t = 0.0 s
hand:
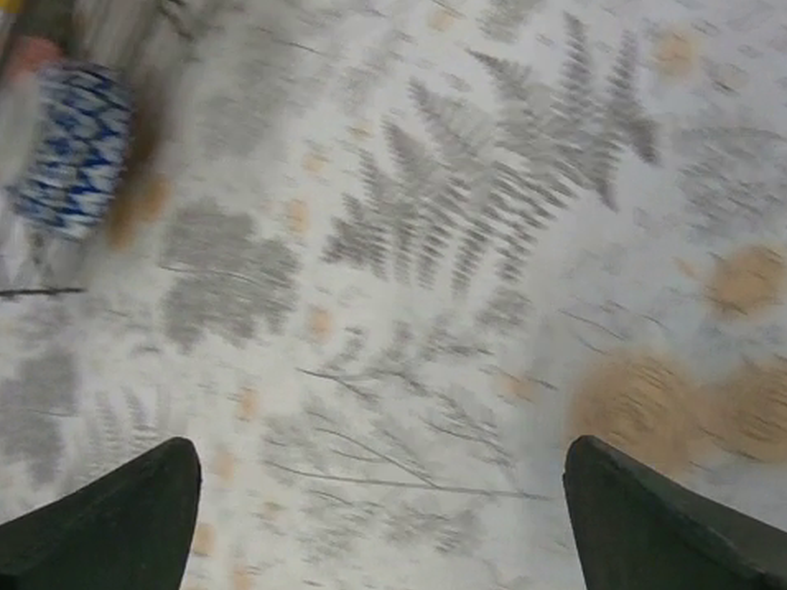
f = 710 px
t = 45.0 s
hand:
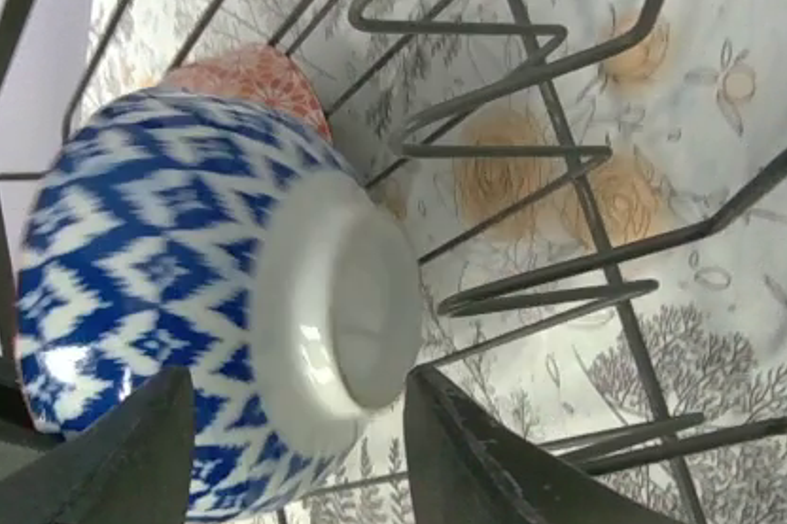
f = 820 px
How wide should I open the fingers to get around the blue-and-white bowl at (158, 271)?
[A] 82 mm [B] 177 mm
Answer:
A
